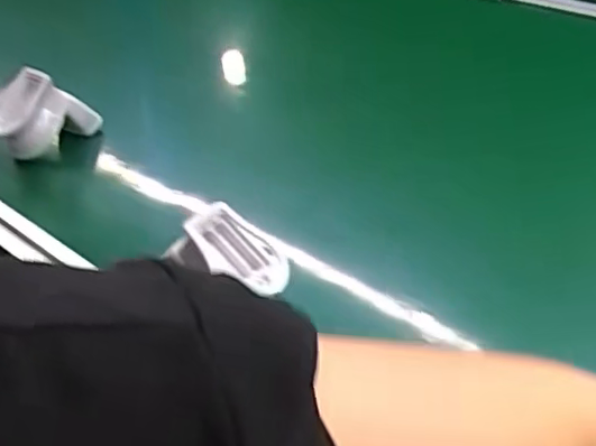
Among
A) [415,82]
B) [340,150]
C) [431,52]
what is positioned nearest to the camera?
[431,52]

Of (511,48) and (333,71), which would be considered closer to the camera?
(511,48)

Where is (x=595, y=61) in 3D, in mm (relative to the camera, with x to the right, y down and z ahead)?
(456, -249, 1051)

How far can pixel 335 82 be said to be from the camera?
1630mm

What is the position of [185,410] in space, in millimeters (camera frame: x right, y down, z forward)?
(-29, 49, 175)

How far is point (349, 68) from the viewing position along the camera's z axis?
60.54 inches

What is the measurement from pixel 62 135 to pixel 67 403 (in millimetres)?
701

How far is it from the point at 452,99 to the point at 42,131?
0.843 m

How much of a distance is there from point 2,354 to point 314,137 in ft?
5.849

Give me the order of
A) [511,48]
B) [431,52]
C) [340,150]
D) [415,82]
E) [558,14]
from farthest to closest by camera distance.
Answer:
[340,150] → [415,82] → [431,52] → [511,48] → [558,14]

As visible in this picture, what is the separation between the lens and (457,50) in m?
1.252

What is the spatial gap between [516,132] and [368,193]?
82.3cm

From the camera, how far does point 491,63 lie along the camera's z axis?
3.940 ft

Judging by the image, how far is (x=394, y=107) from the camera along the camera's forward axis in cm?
158.8

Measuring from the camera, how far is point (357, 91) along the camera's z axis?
164.8 centimetres

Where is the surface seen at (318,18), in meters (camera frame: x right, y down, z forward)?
(0.043, -0.431, 1.431)

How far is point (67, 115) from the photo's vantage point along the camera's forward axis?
2.564 feet

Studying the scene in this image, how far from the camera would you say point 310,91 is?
1.693 metres

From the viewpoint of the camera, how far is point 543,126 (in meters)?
1.248

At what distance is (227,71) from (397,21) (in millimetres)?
834

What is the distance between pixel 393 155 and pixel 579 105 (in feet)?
2.100

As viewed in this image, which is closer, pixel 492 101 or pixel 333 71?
pixel 492 101

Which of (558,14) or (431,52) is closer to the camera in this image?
(558,14)
